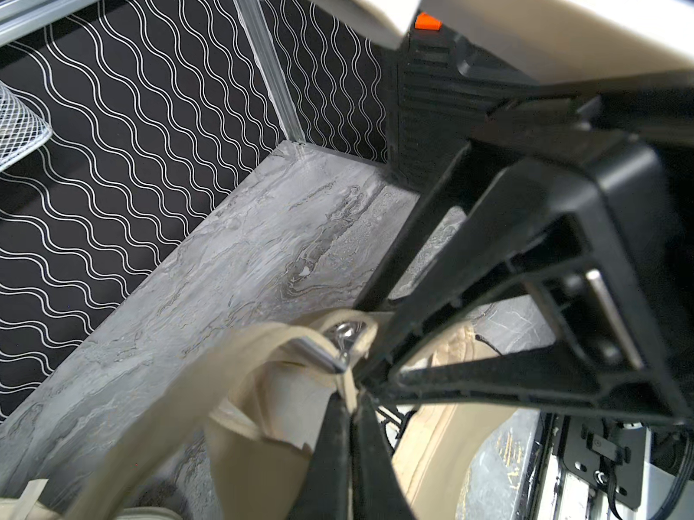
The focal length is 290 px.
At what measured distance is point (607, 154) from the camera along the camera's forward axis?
6.2 cm

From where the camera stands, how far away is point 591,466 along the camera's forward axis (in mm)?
320

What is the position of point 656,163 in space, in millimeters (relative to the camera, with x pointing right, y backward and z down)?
(66, -59, -19)

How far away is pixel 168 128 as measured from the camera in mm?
571

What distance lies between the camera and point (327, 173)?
68.6 centimetres

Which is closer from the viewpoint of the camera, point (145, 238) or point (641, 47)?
point (641, 47)

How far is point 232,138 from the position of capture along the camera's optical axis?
690 mm

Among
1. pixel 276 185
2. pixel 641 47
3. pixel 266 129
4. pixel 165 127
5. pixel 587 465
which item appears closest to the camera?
pixel 641 47

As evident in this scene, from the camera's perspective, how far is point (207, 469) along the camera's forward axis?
40.3cm

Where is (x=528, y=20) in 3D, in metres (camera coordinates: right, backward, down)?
(0.046, -0.070, -0.057)

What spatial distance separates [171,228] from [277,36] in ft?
1.518

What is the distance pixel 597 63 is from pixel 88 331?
2.546ft

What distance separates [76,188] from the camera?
1.609 feet

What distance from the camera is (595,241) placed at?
2.52 inches

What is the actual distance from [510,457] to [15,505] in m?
0.531

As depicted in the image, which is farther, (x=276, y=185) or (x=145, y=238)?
(x=276, y=185)

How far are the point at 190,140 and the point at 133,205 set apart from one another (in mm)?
167
